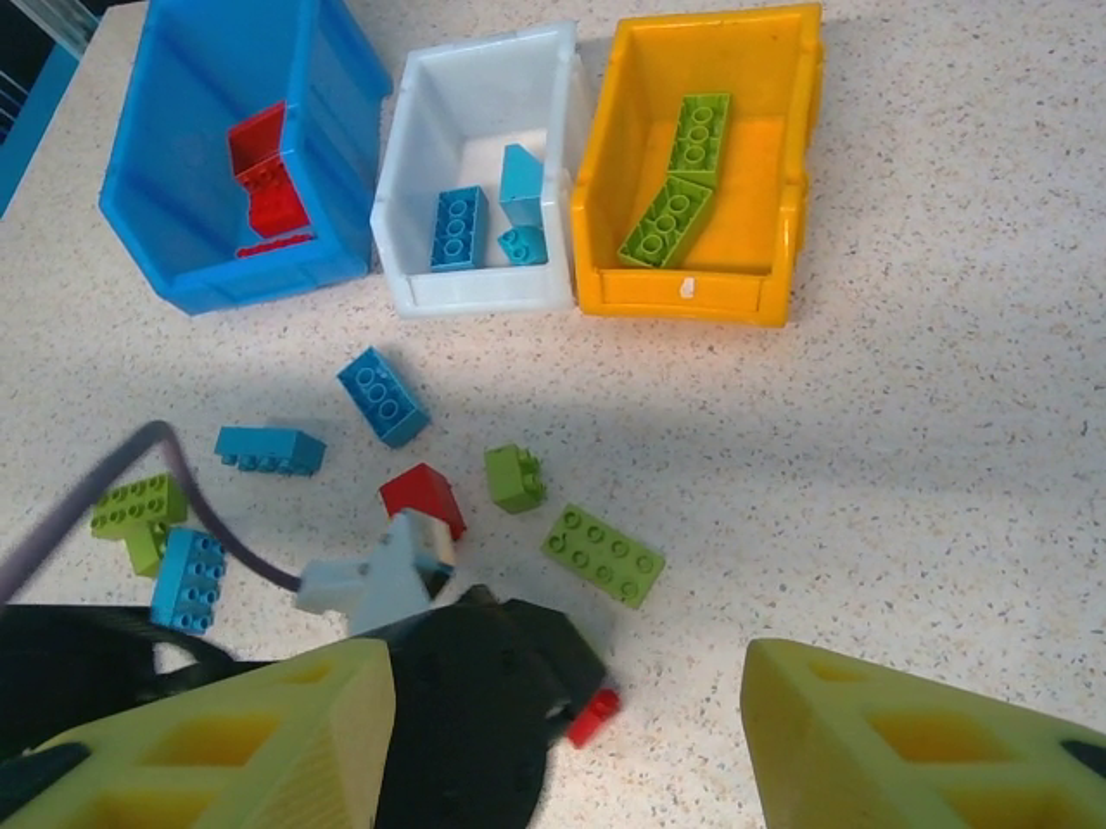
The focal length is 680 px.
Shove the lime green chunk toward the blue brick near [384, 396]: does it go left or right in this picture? Right
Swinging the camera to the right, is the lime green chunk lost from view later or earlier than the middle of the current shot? Earlier
